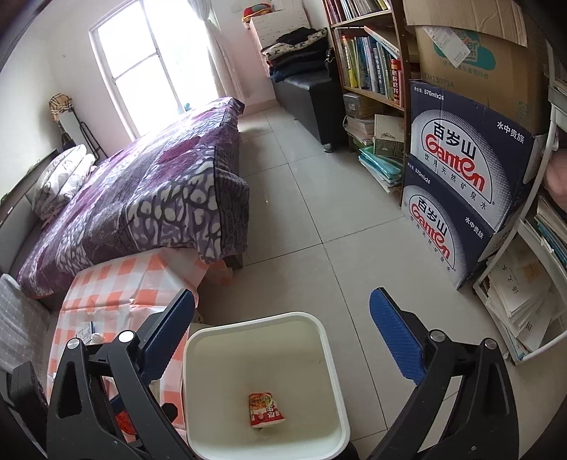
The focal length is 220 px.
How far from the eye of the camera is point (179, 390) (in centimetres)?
23.6

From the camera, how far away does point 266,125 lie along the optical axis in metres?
1.73

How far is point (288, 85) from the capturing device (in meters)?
1.21

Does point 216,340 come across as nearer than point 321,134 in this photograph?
Yes

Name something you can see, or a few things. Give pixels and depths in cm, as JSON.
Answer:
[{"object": "red wrapper", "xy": [263, 410], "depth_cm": 33.3}]

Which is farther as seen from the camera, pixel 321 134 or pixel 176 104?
pixel 176 104

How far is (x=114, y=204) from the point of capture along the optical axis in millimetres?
559

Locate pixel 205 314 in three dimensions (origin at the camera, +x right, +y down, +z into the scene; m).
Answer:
(-0.250, 0.266, 0.632)

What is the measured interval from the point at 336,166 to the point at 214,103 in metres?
1.03

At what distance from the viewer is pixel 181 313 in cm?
8.7

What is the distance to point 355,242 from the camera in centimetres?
69.0

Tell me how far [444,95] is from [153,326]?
0.58m

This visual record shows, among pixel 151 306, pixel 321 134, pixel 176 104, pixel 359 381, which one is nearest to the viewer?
pixel 151 306

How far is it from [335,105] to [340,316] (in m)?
0.91

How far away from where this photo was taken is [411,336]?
6.3cm

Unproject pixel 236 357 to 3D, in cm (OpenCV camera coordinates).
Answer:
(-8.9, 23.7, 35.5)

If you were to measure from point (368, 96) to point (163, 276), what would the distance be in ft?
2.89

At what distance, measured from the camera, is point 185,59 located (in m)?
1.65
